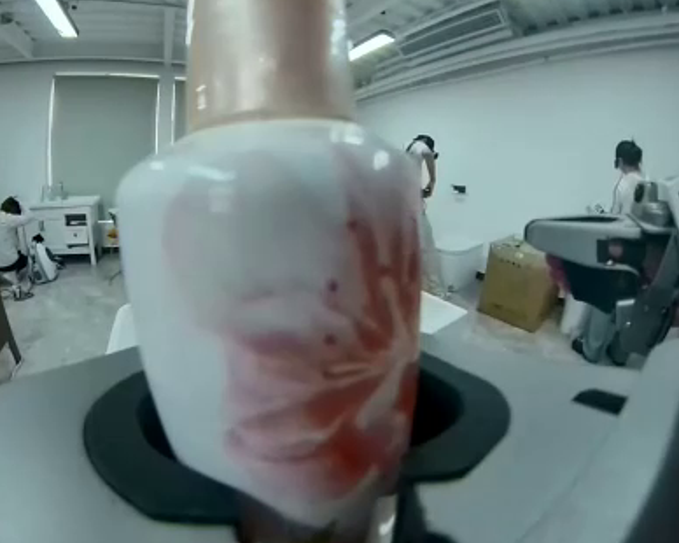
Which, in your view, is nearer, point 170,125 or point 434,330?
point 434,330

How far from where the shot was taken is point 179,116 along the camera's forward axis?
2986 mm

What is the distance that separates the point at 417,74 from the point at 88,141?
469.1cm

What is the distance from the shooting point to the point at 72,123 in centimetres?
209.7

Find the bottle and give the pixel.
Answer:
[275,291]

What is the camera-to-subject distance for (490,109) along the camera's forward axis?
8.840ft

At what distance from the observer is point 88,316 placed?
1.74 metres

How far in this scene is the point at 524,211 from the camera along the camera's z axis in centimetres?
278.8

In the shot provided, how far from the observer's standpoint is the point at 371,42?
2.12 m

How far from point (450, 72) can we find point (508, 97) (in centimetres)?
89.6

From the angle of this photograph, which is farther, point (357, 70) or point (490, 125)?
point (357, 70)

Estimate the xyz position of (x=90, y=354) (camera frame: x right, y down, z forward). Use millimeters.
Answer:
(-1716, 706, 1423)

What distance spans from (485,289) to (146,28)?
481.2 cm

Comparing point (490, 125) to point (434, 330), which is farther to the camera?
point (490, 125)

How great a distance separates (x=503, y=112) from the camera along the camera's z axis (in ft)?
8.51

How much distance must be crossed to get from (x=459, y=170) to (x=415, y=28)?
6.227ft

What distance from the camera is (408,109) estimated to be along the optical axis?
362.4cm

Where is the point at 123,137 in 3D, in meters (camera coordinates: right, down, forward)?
(-3.042, -1.756, 2.634)
